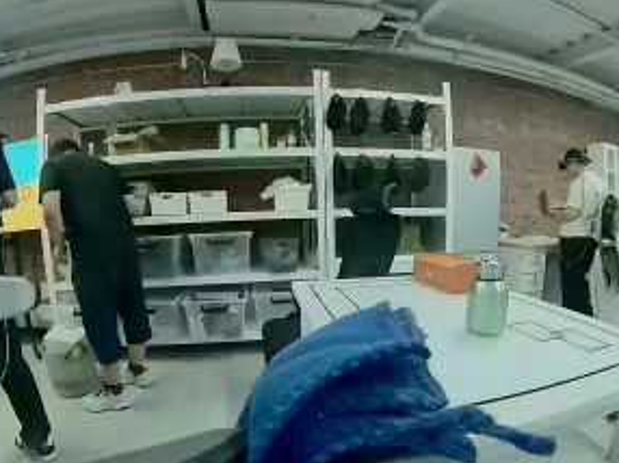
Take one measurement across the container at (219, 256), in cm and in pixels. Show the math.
True size ≈ 37.3 cm
Edges: (193, 253), (247, 253)
Size in the image = 247 − 193 = 54 px
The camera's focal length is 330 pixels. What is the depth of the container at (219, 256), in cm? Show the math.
Distance from the camera = focal length × true size ÷ size in the image = 330 × 37.3 ÷ 54 = 227.9 cm
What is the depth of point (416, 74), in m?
2.842
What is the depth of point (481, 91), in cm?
294.4
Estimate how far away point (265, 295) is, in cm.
226.4
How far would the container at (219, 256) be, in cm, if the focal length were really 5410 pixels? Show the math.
Distance from the camera = focal length × true size ÷ size in the image = 5410 × 37.3 ÷ 54 = 3736.9 cm
